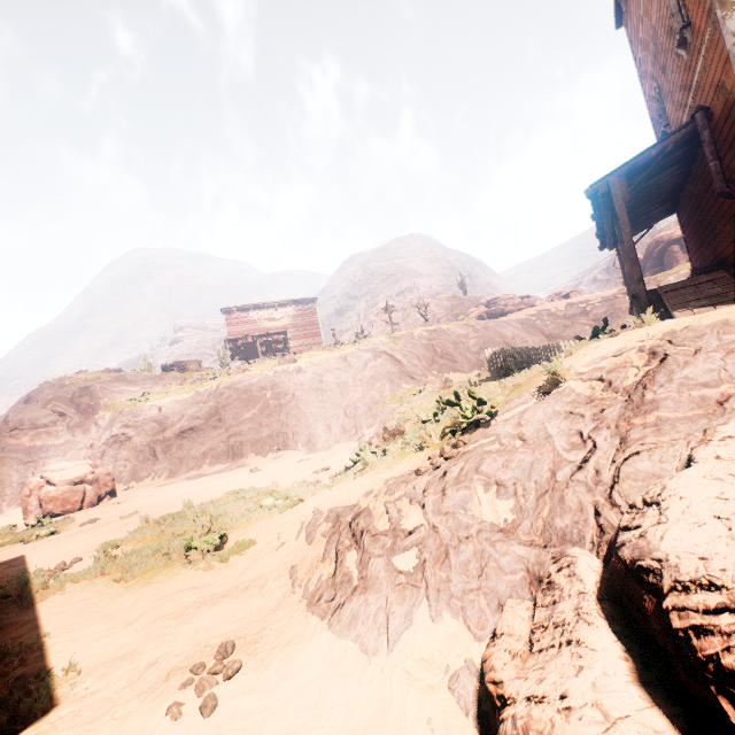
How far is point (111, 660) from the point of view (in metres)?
3.97

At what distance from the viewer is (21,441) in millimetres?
22625

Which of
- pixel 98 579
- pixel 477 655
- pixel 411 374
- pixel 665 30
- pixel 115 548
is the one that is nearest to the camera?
pixel 477 655

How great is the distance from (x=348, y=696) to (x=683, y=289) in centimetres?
896

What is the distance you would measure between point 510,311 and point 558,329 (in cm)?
815

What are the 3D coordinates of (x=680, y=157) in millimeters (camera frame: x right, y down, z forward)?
(7285, -4879, 8555)

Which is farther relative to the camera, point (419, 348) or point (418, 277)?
point (418, 277)

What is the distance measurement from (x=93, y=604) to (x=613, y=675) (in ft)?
22.3

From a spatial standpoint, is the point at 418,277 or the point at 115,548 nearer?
the point at 115,548

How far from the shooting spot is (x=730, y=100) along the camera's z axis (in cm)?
636

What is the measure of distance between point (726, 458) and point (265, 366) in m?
27.8

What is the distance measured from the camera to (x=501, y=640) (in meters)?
2.46

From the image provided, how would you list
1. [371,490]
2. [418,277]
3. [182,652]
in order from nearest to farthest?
[182,652] → [371,490] → [418,277]

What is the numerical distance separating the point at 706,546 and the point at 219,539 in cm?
695

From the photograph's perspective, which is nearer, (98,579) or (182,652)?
(182,652)

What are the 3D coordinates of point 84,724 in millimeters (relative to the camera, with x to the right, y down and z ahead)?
(-2397, 3019, 3111)

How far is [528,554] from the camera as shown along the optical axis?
2.94 metres

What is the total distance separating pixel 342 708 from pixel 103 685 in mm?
2596

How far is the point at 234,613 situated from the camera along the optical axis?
4438mm

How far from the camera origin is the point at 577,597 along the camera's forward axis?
220 centimetres

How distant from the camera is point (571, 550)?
2.67 m

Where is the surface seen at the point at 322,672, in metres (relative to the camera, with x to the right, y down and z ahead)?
(-0.39, 2.62, 3.16)

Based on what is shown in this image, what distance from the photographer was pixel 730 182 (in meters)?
7.26
